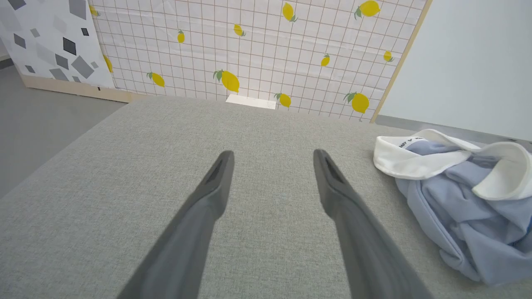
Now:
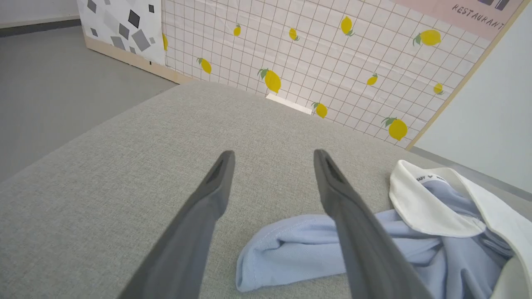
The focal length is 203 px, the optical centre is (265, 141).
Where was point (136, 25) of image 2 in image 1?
[73, 53]
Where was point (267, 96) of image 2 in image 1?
[228, 97]
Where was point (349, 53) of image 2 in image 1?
[297, 38]
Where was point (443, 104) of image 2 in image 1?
[395, 70]
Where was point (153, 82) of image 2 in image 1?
[106, 108]
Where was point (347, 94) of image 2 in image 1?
[305, 79]
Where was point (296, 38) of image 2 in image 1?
[243, 33]
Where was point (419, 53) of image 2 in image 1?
[362, 26]
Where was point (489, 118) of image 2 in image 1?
[440, 74]
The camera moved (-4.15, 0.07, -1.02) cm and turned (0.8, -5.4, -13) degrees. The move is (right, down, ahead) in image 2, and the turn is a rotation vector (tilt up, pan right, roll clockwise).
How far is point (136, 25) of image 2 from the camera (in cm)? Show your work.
Match in image 1: (73, 53)
Lens distortion: too large to triangulate
Depth ≈ 95.9 cm
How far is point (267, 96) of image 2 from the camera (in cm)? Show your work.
Match in image 1: (228, 97)
Lens distortion: small
With the camera's turn undone = (228, 97) rotated by (-0.8, 5.4, 13) degrees = (258, 95)
Shift in x = 258 - 267 = -9 px, too small to triangulate
Depth ≈ 94.8 cm
